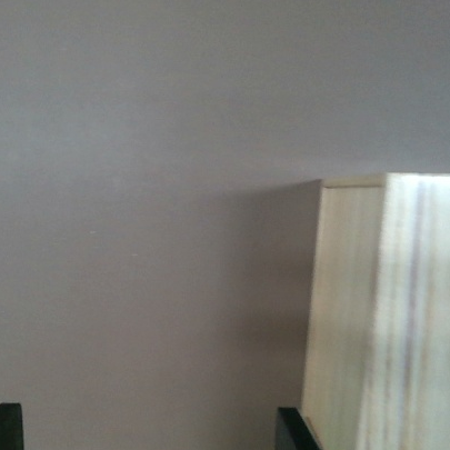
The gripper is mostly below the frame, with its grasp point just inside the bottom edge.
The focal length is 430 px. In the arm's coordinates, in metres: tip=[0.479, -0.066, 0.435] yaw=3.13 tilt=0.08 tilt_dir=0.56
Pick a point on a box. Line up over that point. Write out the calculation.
Box: pixel (425, 331)
Going straight down, the gripper lands at: (192, 271)
Gap right in the picture ≈ 0.217 m
Gap up in the picture ≈ -0.027 m
Picture right, in the arm's axes = (cos(yaw), sin(yaw)) = (cos(3.13), sin(3.13)) = (-1.000, 0.012)
Picture up, in the arm's axes = (-sin(yaw), cos(yaw)) = (-0.012, -1.000)
Move = gap right × picture right + gap up × picture up = 0.217 × (-1.000, 0.012) + (-0.027) × (-0.012, -1.000) = (-0.217, 0.030) m
New position = tip + move = (0.479, -0.066) + (-0.217, 0.030) = (0.262, -0.036) m
Length of the move = √((-0.217)² + 0.030²) = 0.219 m
Lined up before moving (within 0.02 m)? 0.219 ≥ 0.02, so no
